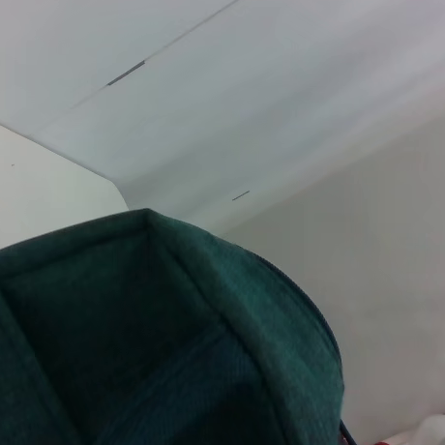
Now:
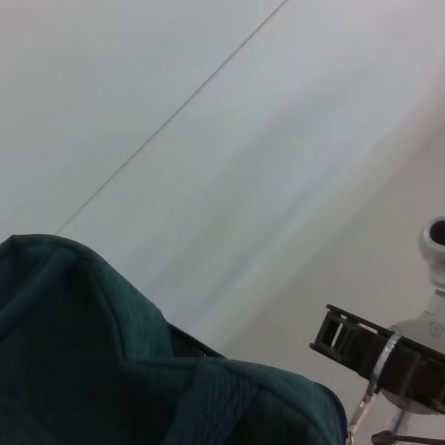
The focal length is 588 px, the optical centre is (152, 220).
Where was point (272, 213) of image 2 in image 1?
[384, 83]
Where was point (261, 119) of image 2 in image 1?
out of view
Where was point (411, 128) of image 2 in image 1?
out of view
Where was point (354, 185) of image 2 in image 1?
out of view
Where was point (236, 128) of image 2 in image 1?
out of view
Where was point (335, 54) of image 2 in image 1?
out of view
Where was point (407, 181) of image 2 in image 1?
out of view
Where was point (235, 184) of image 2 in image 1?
[359, 43]
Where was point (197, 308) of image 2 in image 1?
[268, 162]
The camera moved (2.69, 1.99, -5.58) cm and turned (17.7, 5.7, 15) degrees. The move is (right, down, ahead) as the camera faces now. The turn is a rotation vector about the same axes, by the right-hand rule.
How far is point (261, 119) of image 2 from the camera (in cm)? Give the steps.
In image 1: out of view, so can't triangulate
Estimated depth: about 81.6 cm
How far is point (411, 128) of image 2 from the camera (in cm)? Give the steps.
In image 1: out of view, so can't triangulate
Estimated depth: about 144.6 cm
